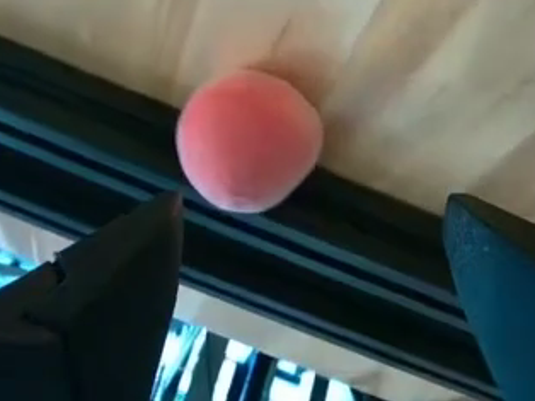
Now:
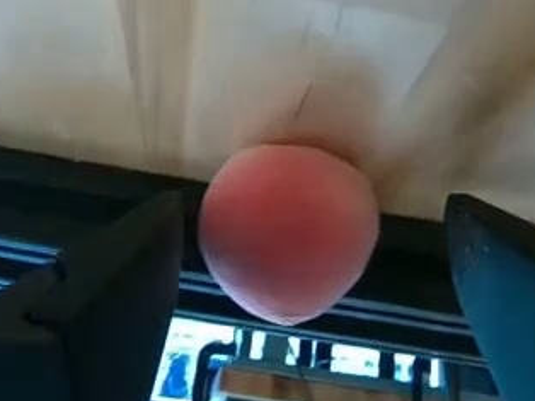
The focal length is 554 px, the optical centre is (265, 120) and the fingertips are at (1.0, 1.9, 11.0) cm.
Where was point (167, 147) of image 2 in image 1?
[165, 69]
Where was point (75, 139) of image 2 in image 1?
[93, 46]
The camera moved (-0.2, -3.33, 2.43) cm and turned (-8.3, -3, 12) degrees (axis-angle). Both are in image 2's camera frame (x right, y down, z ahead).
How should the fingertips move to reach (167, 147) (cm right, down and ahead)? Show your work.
Same point in image 1: (165, 69)
Lens distortion: small
Without the rotation = (165, 69) rotated by (8.3, 3, -12) degrees = (176, 7)
Shift in y = 7 - 147 = -140 px
Pixels from centre = 7 - 120 = -113 px
Depth = (focal length · move down - pixels from centre · move ahead) / shift = (554 · (-3.33) - (-113) · 2.43) / (-140) = (-1844.82 - (-274.59)) / (-140) = -1570.23 / (-140) = 11.2 cm
Right of the camera = (x - centre x) · depth / focal length = (167 - 265) · 11.2 / 554 = -2.0 cm
Down from the camera = (y - centre y) · depth / focal length = (147 - 120) · 11.2 / 554 = 0.5 cm
Offset = (right, down, depth) - fingertips = (-2.0, 0.5, 11.2) - (1.0, 1.9, 11.0) = (-3.0, -1.4, 0.2) cm
Would closing now pinch that exact spot? maybe
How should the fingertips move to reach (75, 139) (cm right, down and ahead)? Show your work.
Same point in image 1: (93, 46)
Lens distortion: small
Without the rotation = (93, 46) rotated by (8.3, 3, -12) degrees = (100, 0)
Shift in y = 0 - 139 = -139 px
Pixels from centre = 0 - 120 = -120 px
Depth = (focal length · move down - pixels from centre · move ahead) / shift = (554 · (-3.33) - (-120) · 2.43) / (-139) = (-1844.82 - (-291.6)) / (-139) = -1553.22 / (-139) = 11.2 cm
Right of the camera = (x - centre x) · depth / focal length = (75 - 265) · 11.2 / 554 = -3.8 cm
Down from the camera = (y - centre y) · depth / focal length = (139 - 120) · 11.2 / 554 = 0.4 cm
Offset = (right, down, depth) - fingertips = (-3.8, 0.4, 11.2) - (1.0, 1.9, 11.0) = (-4.8, -1.5, 0.2) cm
Would closing now pinch that exact spot? maybe
